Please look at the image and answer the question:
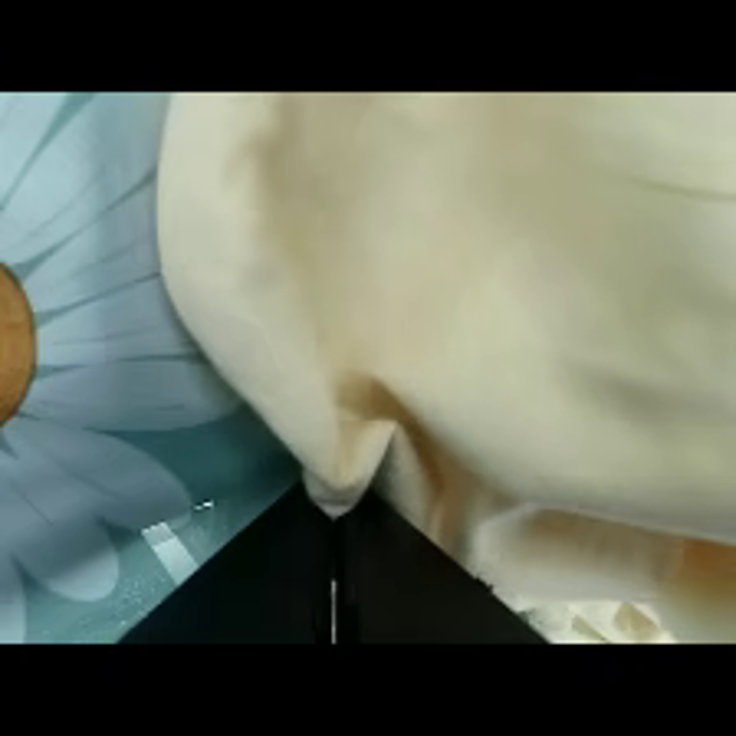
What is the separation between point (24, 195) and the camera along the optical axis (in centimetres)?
11.4

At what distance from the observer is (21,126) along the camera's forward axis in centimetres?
11.0
